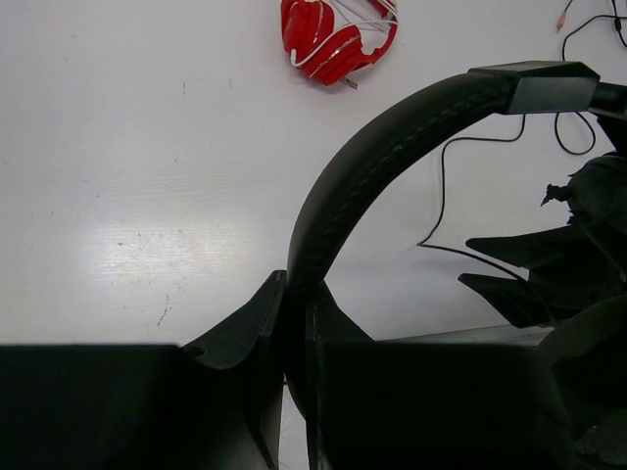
The spot at pixel 229,330 and the spot at pixel 515,264 differ in depth, and the closer of them is the spot at pixel 229,330.
The padded headband near 392,148 sits 9.6 cm from the camera.
Comparing the spot at pixel 97,239 with the spot at pixel 122,425, the object at greater depth is the spot at pixel 97,239.
The vector from the padded headband near 392,148 to the spot at pixel 122,425 has a length of 8.3 cm.
